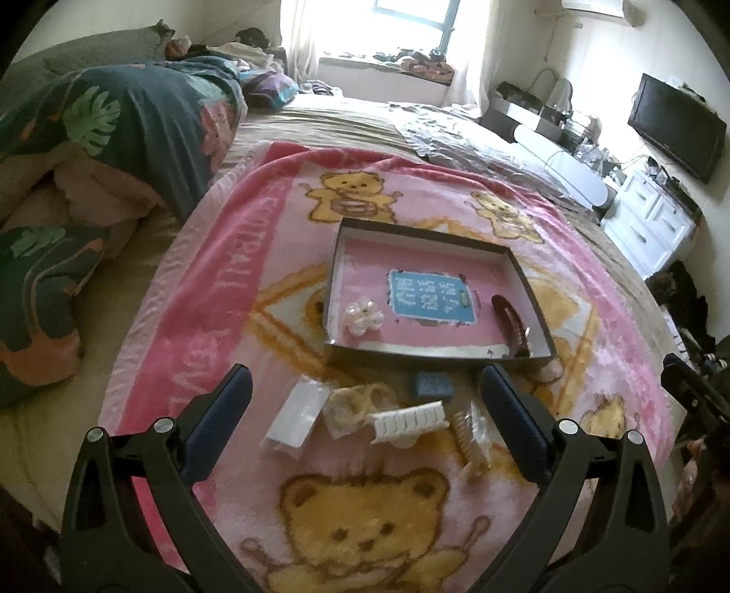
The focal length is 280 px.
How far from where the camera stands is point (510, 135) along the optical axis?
6.640 ft

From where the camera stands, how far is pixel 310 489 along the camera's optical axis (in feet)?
0.65

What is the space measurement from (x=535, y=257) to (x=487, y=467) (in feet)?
1.54

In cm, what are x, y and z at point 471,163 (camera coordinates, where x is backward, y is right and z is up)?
(-80.6, 35.3, 41.9)

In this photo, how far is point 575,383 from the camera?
31.8 centimetres

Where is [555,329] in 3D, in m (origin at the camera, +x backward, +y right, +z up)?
(-0.387, 0.318, -0.063)

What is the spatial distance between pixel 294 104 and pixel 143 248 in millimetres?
1094

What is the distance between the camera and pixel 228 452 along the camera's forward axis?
8.19 inches

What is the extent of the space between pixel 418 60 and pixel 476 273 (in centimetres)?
272.4

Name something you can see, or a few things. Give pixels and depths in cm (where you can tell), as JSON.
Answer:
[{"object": "shallow dark-rimmed box", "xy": [340, 256]}, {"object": "blue square", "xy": [434, 384], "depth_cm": 26.9}, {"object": "white comb clip", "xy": [409, 418], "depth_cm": 23.0}, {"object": "clear packet", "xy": [299, 413]}, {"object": "white flower clip", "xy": [363, 316], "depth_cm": 31.0}, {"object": "brown hair clip", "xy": [511, 322], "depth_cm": 34.9}]

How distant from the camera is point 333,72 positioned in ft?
6.71

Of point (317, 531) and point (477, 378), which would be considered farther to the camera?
point (477, 378)

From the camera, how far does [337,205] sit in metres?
0.51

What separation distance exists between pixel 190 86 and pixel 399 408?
0.57 m

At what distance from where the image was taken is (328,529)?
17.3 centimetres

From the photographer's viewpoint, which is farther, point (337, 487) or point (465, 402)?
point (465, 402)

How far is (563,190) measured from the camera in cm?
96.8

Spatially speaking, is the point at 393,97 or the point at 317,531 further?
the point at 393,97
